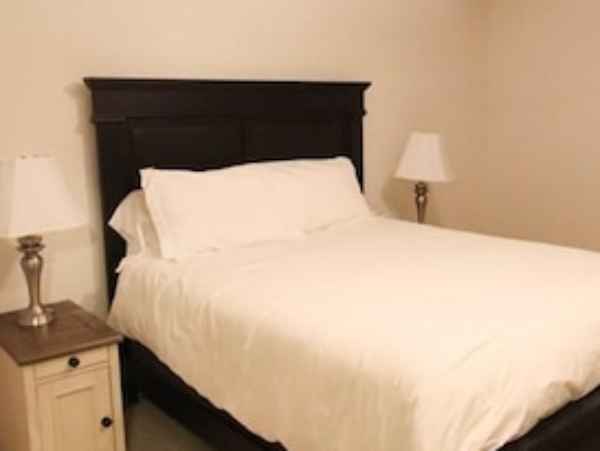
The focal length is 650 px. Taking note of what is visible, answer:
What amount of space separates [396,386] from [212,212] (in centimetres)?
153

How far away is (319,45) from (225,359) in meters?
2.11

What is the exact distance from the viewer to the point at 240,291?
2.27m

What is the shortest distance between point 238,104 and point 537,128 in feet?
6.90

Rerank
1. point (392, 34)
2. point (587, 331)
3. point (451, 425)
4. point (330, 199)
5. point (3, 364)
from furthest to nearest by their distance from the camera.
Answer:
point (392, 34) > point (330, 199) > point (3, 364) > point (587, 331) > point (451, 425)

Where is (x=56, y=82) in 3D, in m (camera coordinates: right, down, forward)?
(-1.00, -0.60, 2.89)

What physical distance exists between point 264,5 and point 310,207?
1.12 metres

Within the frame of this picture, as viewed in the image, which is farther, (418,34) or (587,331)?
(418,34)

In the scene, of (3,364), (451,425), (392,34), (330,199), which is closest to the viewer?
(451,425)

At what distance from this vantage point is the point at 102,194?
3.01 m

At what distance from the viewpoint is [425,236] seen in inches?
117

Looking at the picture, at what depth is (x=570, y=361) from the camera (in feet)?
5.41

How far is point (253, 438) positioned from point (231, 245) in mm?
902

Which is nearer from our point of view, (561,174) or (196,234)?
(196,234)

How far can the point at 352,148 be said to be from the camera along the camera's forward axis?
375cm

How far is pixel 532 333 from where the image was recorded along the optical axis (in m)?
1.70

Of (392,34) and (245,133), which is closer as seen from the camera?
(245,133)

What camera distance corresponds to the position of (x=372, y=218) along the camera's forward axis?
3.37 m

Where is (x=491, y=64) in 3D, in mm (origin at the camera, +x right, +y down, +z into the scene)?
(1374, -1147, 4442)

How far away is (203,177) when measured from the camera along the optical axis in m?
2.99

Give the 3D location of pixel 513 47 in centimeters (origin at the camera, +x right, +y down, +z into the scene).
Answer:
(148, -123, 426)

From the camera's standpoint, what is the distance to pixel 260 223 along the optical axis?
2966 millimetres

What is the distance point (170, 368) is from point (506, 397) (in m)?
1.40
